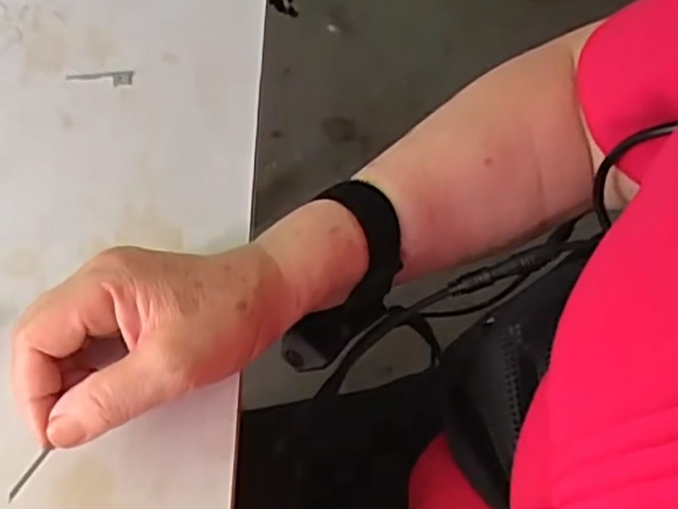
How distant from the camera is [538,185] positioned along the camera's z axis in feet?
1.321

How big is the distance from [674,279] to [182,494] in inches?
8.76

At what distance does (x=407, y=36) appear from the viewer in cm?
147.4

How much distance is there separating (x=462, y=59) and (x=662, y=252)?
51.45 inches

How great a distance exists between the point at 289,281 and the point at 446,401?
160mm

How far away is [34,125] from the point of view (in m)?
0.435

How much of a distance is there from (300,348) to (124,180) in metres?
0.145

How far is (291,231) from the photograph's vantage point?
13.72 inches

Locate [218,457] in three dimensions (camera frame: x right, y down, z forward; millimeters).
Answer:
(-60, 100, 334)

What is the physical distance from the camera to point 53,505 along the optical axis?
1.030ft

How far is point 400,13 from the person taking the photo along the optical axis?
1476mm

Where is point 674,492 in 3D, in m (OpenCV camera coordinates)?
(0.098, 0.073, 0.226)

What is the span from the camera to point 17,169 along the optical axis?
0.416 m

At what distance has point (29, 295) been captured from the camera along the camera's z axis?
36.7cm

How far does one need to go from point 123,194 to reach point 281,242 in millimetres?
125

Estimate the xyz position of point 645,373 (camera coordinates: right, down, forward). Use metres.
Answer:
(0.097, 0.040, 0.248)

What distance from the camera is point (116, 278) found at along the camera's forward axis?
0.979 feet
